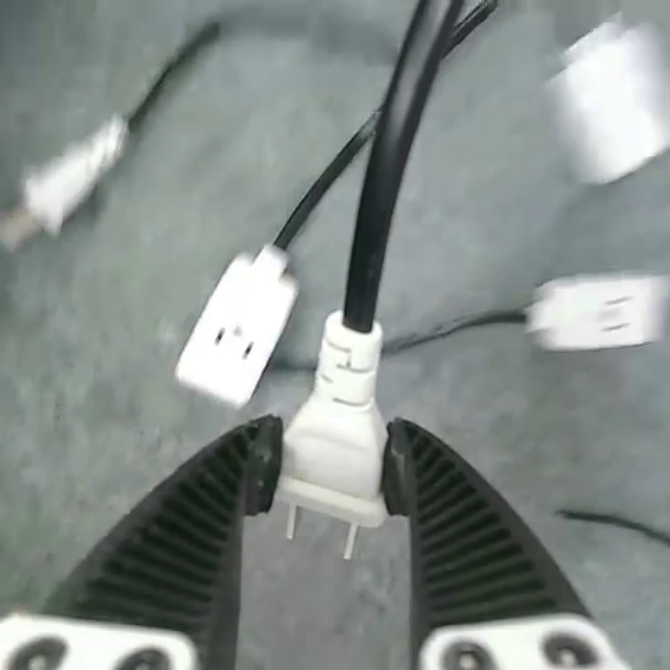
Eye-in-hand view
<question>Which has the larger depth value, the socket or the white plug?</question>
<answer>socket</answer>
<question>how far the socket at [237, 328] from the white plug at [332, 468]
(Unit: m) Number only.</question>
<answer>0.121</answer>
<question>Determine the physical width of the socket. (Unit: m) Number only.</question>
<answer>0.030</answer>
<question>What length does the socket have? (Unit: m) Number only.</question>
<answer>0.065</answer>
